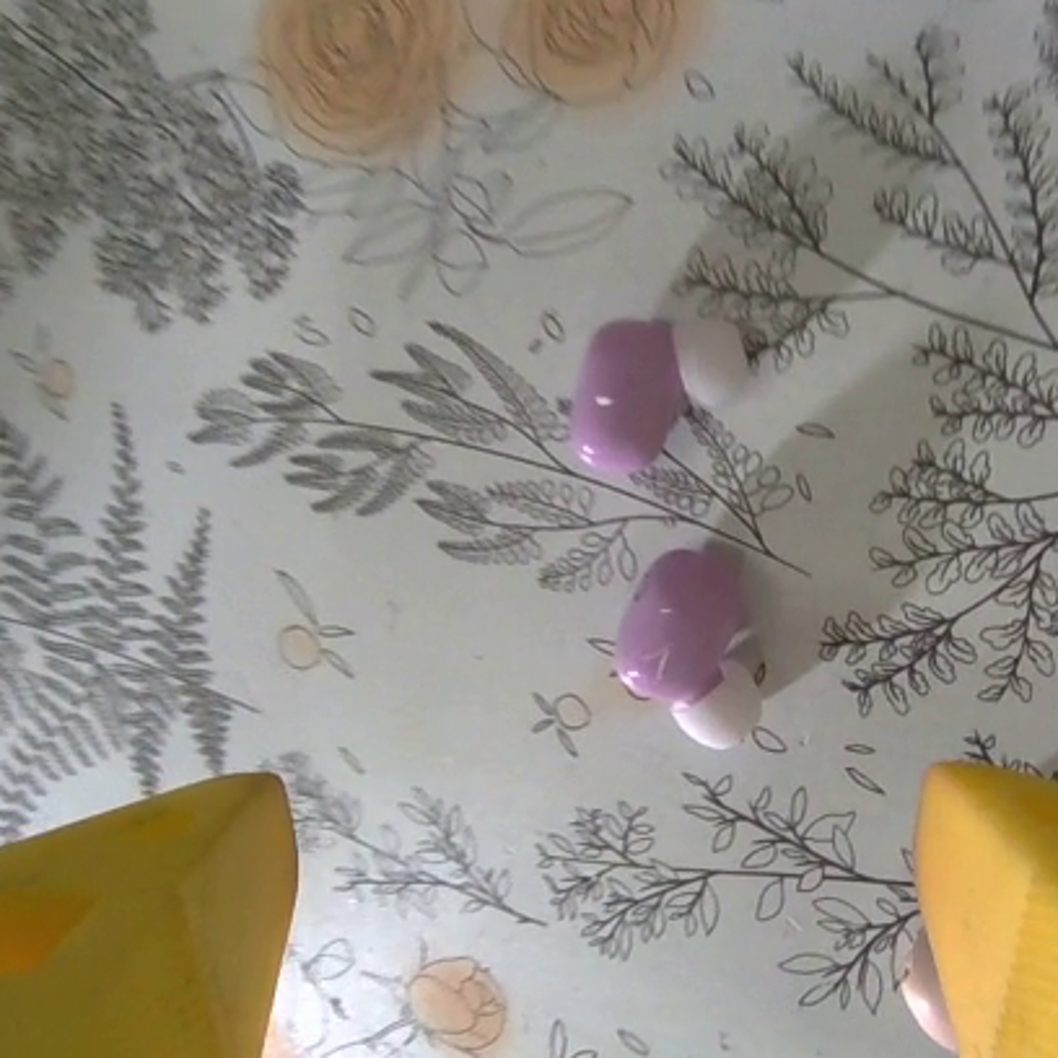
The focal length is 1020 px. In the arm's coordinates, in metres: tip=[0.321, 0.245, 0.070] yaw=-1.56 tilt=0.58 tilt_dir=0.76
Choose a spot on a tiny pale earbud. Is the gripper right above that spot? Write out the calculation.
Tiny pale earbud: at (685, 615)
Spot straight below the gripper: (751, 682)
Gap right in the picture ≈ -0.007 m
Gap up in the picture ≈ 0.010 m
Picture right, in the arm's axes = (cos(yaw), sin(yaw)) = (cos(-1.56), sin(-1.56)) = (0.011, -1.000)
Picture up, in the arm's axes = (-sin(yaw), cos(yaw)) = (1.000, 0.011)
Move = gap right · picture right + gap up · picture up = -0.007 · (0.011, -1.000) + 0.010 · (1.000, 0.011) = (0.010, 0.007) m
Target = tip + move = (0.321, 0.245) + (0.010, 0.007) = (0.331, 0.252) m
Length of the move = √(0.010² + 0.007²) = 0.012 m
Lined up (within 0.02 m)? 0.012 < 0.02, so yes
